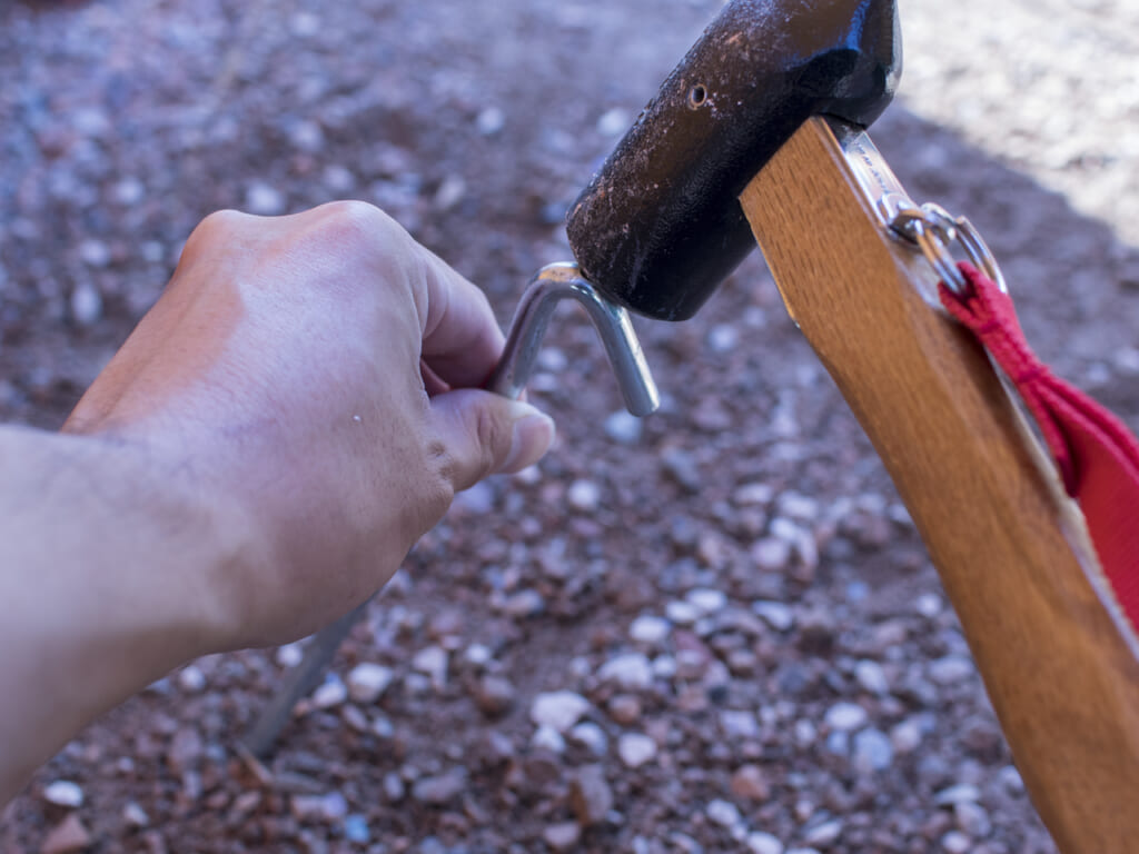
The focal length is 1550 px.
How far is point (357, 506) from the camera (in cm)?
31.4
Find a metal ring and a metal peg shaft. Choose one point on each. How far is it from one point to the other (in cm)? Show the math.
Metal ring: at (940, 241), depth ≈ 29.7 cm
Metal peg shaft: at (603, 323), depth ≈ 35.2 cm
Gap across the image ≈ 6.5 cm
Depth gap = 35.2 - 29.7 = 5.5 cm
Distance = √(gap across the image² + depth gap²) = √(6.5² + 5.5²) = 8.5 cm
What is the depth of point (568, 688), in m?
0.461
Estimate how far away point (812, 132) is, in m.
0.312
